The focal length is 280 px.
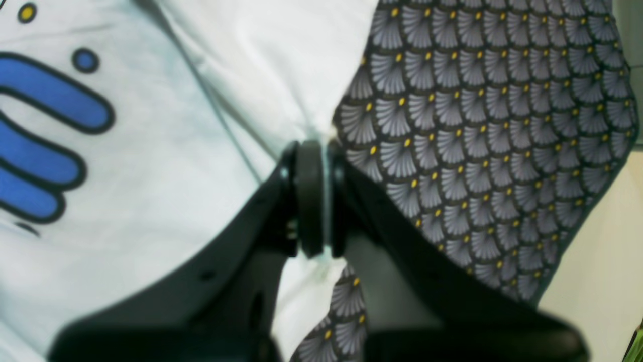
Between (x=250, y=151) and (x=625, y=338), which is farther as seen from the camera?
(x=625, y=338)

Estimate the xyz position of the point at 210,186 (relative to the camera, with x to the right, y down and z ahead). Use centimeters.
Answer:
(-6.0, 0.3, 14.7)

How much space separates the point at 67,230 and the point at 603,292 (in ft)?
1.629

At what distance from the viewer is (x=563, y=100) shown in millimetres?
250

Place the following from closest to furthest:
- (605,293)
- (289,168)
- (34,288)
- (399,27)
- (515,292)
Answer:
(289,168) → (34,288) → (399,27) → (515,292) → (605,293)

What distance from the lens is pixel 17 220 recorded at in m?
0.121

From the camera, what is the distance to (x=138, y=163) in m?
0.136

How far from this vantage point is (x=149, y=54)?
0.134 metres

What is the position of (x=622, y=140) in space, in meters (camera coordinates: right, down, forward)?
(0.287, -0.039, 0.257)

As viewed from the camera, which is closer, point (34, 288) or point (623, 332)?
point (34, 288)

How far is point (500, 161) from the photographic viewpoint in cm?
23.1

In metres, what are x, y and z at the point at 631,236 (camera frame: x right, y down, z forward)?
(0.380, 0.067, 0.331)

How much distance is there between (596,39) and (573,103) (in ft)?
0.232

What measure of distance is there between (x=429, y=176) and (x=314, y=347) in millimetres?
143

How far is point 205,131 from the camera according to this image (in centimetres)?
14.2

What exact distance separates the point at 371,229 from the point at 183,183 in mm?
111

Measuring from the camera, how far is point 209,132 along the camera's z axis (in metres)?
0.142

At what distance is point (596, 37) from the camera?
25.9cm

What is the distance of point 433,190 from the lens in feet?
0.677

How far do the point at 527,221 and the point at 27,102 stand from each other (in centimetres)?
34.8

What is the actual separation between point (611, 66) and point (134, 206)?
41.1cm

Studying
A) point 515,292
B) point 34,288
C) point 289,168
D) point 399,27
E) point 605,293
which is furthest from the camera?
point 605,293

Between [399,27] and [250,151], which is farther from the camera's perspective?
[399,27]
